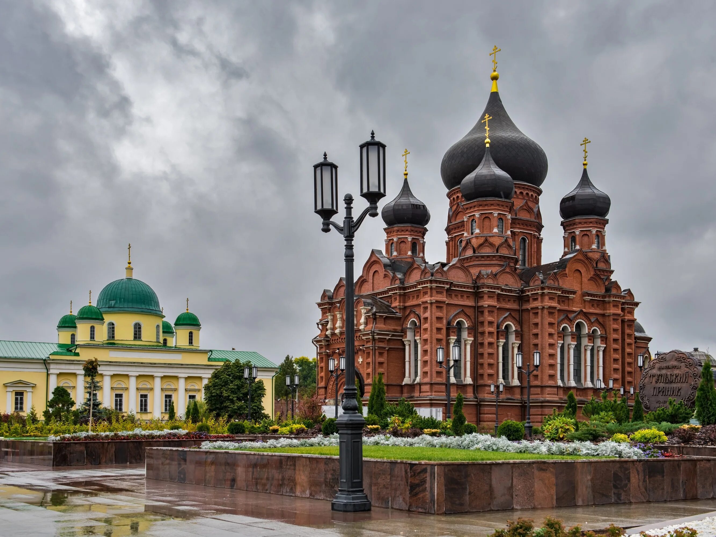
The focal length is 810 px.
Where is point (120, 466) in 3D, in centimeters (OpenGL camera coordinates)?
(-667, -557, -2279)

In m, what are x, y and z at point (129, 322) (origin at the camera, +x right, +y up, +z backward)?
(-19.93, -4.66, -70.69)

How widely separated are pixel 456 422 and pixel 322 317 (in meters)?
21.2

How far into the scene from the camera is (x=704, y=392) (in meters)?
25.1

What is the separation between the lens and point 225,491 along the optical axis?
591 inches

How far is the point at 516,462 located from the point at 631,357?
3931 centimetres

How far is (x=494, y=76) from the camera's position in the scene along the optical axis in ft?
170

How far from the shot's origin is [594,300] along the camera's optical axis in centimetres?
4764

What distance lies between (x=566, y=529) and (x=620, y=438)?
9.45 meters

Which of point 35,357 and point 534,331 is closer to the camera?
point 534,331

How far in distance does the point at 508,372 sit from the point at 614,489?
31840mm

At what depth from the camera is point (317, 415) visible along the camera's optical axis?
110ft

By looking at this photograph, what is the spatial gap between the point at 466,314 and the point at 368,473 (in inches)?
1221

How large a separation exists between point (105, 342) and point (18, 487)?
54782 mm

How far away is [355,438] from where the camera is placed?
1185 cm

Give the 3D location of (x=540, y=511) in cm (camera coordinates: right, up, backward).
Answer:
(272, -361, -1210)

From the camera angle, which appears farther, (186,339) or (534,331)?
(186,339)

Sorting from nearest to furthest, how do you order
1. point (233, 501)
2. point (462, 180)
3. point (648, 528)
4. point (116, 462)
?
point (648, 528) < point (233, 501) < point (116, 462) < point (462, 180)

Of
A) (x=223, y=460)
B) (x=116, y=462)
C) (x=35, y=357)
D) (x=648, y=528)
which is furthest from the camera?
(x=35, y=357)

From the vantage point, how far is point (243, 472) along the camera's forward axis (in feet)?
49.9

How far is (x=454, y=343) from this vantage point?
4130 cm

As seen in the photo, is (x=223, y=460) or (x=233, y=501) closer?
(x=233, y=501)

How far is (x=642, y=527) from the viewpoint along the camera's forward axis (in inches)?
380
